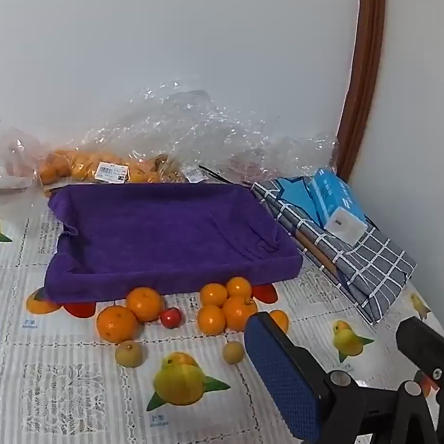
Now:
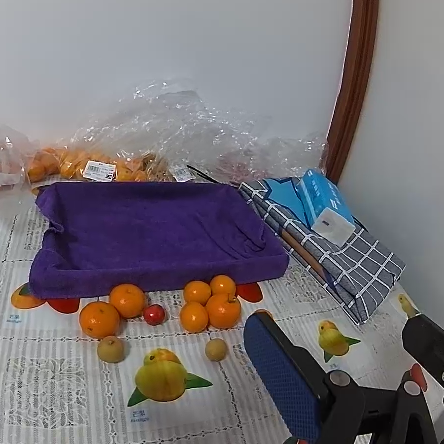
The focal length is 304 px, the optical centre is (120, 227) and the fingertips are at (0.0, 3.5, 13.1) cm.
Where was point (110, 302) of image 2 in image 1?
[127, 306]
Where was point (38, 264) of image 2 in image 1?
[53, 268]
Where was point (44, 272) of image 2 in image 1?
[59, 276]
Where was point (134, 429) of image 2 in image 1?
[153, 434]
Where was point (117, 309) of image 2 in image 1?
[134, 313]
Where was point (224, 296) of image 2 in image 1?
[240, 298]
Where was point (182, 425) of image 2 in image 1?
[201, 429]
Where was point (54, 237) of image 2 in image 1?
[69, 241]
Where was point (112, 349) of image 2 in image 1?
[129, 353]
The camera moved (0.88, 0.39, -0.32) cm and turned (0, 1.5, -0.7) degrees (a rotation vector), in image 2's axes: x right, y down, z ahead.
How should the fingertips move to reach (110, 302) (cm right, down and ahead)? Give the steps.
In image 1: (127, 306)
Lens distortion: small
Corrected for the turn = (127, 306) rotated by (0, -1.5, 0.7) degrees = (118, 306)
Disparity in x = 118 - 110 = 8 px, too small to triangulate
Estimated depth ≈ 33.0 cm
Right of the camera ≈ -1.0 cm
Down from the camera ≈ 8.3 cm
Offset = (right, down, depth) - fingertips = (-1.0, 8.3, 33.0) - (0.0, 3.5, 13.1) = (-1.0, 4.8, 19.9) cm
If I closed now, would that point be between the fingertips? no
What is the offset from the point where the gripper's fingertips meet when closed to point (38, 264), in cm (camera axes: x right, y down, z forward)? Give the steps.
In image 1: (53, 268)
Lens distortion: small
Corrected for the turn = (53, 268) rotated by (0, -1.5, 0.7) degrees = (44, 267)
Disparity in x = 44 - 38 = 6 px, too small to triangulate
Estimated depth ≈ 33.4 cm
Right of the camera ≈ -9.3 cm
Down from the camera ≈ 4.2 cm
Offset = (right, down, depth) - fingertips = (-9.3, 4.2, 33.4) - (0.0, 3.5, 13.1) = (-9.3, 0.7, 20.3) cm
If I closed now, would that point be between the fingertips? no
